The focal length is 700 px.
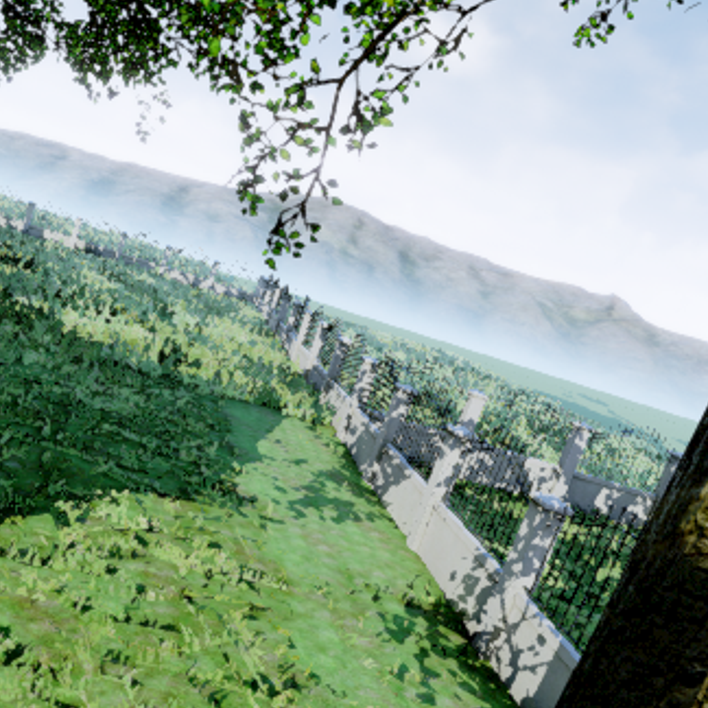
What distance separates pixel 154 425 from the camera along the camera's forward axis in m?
14.3

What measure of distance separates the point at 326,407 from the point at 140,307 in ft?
35.3

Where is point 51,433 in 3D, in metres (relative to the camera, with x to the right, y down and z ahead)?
(-5.43, 1.43, 11.71)

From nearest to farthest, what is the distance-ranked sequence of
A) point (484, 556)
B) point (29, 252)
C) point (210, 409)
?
1. point (484, 556)
2. point (210, 409)
3. point (29, 252)

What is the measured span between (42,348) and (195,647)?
1171 cm

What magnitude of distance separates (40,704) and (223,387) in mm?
13933

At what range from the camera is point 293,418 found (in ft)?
64.0

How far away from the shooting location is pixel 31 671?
5862mm

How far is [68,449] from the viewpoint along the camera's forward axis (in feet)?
37.2

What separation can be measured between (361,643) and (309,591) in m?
1.12

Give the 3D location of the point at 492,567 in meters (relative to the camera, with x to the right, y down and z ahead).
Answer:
(1.91, 3.13, 10.62)

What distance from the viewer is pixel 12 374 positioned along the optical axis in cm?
1408

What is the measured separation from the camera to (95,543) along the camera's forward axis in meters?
8.64

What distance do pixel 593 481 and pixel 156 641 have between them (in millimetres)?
16641

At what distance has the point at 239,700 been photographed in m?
6.80

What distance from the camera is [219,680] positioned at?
22.8 feet

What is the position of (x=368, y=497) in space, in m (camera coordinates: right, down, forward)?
(0.17, 3.09, 15.15)

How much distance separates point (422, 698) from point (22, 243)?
34.2 meters

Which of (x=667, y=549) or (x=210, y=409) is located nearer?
(x=667, y=549)

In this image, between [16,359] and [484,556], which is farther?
[16,359]

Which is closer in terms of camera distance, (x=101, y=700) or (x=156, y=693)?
(x=101, y=700)

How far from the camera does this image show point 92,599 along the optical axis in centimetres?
723

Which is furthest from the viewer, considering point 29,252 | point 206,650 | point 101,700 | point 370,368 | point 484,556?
point 29,252
